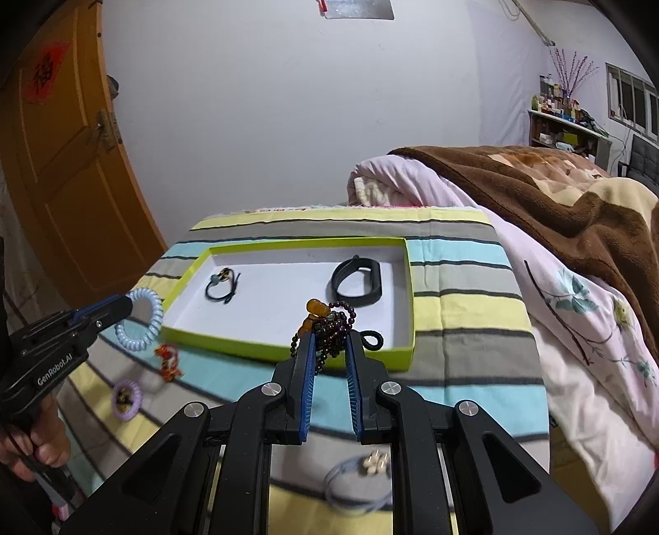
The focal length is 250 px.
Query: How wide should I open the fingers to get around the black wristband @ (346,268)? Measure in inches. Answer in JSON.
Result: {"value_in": 2.1}
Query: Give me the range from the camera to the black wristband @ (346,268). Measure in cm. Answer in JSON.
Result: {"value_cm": 28.4}
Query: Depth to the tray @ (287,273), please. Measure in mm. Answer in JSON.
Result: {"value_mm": 316}
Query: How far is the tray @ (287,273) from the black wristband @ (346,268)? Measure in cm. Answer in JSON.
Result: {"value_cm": 7.9}
